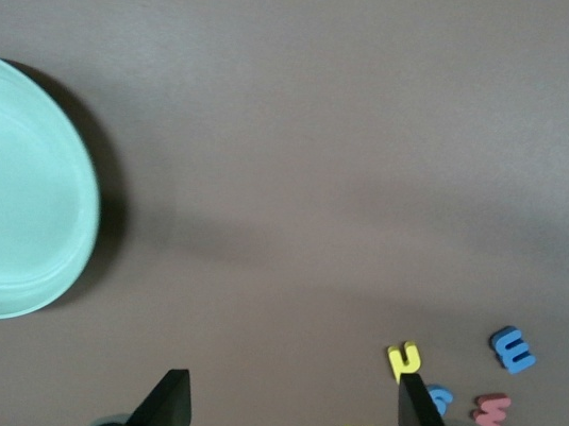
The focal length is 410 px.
(1) Lateral avoidance of the green plate at (30, 194): which direction should the gripper move?
Solution: right
(2) Horizontal direction for moving the yellow hooked letter to the green plate at (30, 194)? (left/right)
Solution: left
(3) Considering only vertical motion in the image, which direction moves the gripper away from the green plate at (30, 194)?
Solution: down
(4) Image-space vertical direction needed to move the green plate at (30, 194) onto the yellow hooked letter: up or down?
Solution: down
